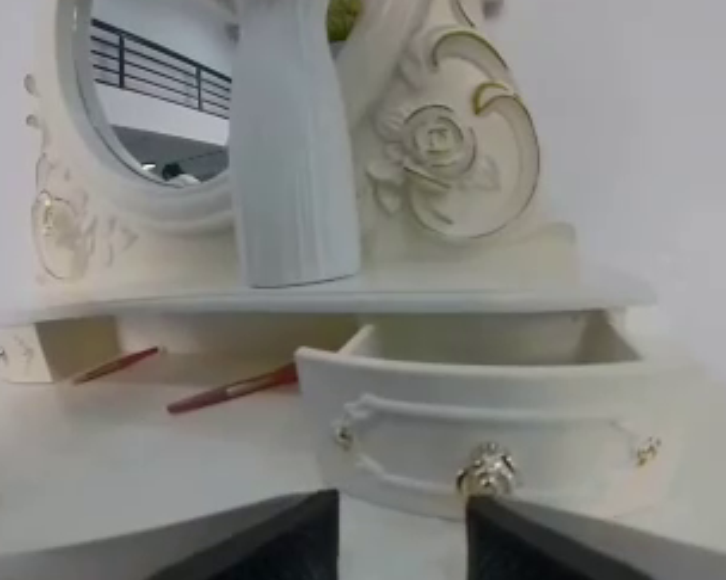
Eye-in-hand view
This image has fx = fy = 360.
**Question:** Give the 3D distance separating pixel x=106, y=282 and the vase at x=292, y=137. Reply in plain English.
**Answer:** It comes to 14.7 in.

**Question:** Give the 3D distance separating pixel x=371, y=545 and pixel x=366, y=32. Reply in plain English.
**Answer:** It comes to 14.1 in.

**Question:** Give the 3D distance separating pixel x=722, y=504 and pixel x=201, y=473. Reply in plain English.
**Answer:** It comes to 11.4 in.

**Question:** Give the 3D distance separating pixel x=581, y=321 and pixel x=619, y=354. Reply in plain English.
**Answer:** It comes to 1.4 in.

